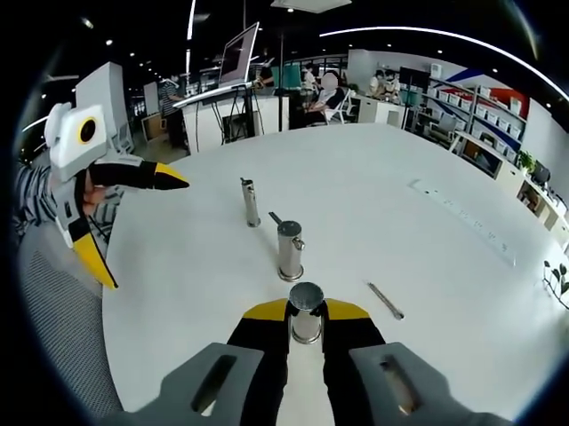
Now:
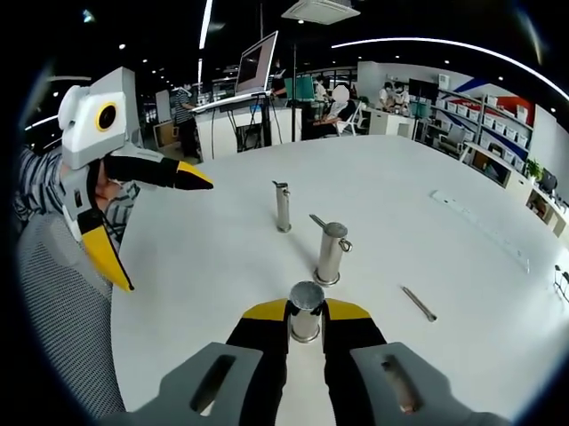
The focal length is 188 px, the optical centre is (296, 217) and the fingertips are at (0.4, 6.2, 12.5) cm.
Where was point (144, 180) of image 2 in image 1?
[126, 184]
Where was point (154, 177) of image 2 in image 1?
[135, 180]
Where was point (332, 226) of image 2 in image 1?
[286, 225]
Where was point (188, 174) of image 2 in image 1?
[166, 175]
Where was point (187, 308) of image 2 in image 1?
[170, 305]
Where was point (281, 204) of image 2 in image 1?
[248, 200]
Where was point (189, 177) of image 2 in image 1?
[167, 178]
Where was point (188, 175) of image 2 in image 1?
[166, 176]
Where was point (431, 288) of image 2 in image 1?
[400, 285]
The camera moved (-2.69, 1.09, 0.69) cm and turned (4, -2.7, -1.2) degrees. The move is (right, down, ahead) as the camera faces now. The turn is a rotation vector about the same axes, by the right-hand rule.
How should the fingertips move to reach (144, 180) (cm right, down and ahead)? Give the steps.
Same point in image 1: (126, 184)
Lens distortion: too large to triangulate
Depth ≈ 15.5 cm
Right of the camera ≈ -16.8 cm
Down from the camera ≈ -4.1 cm
Offset = (right, down, depth) − fingertips = (-16.8, -4.1, 15.5) − (0.4, 6.2, 12.5) = (-17.2, -10.3, 3.0) cm
Would closing now pinch that exact spot? no
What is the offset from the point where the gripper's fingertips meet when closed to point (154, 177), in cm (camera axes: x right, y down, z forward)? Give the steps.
Same point in image 1: (135, 180)
Lens distortion: too large to triangulate
Depth ≈ 15.8 cm
Right of the camera ≈ -15.4 cm
Down from the camera ≈ -4.4 cm
Offset = (right, down, depth) − fingertips = (-15.4, -4.4, 15.8) − (0.4, 6.2, 12.5) = (-15.8, -10.6, 3.3) cm
Would closing now pinch that exact spot? no
